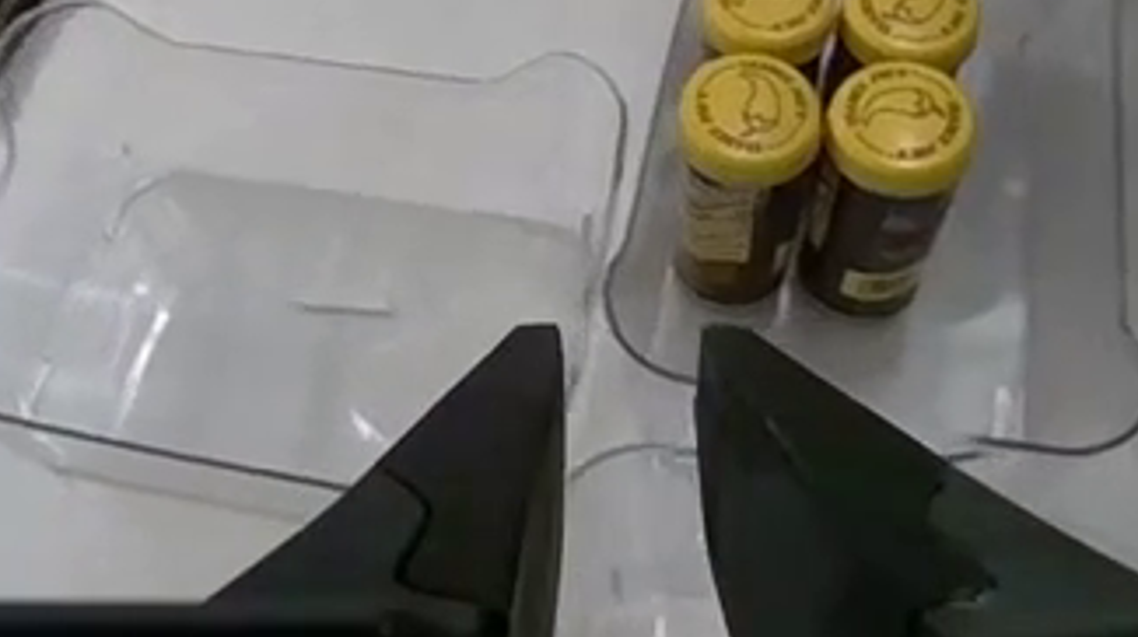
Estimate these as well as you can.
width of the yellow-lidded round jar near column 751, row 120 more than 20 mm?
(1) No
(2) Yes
(2)
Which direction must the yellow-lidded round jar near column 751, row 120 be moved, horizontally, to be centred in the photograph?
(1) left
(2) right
(1)
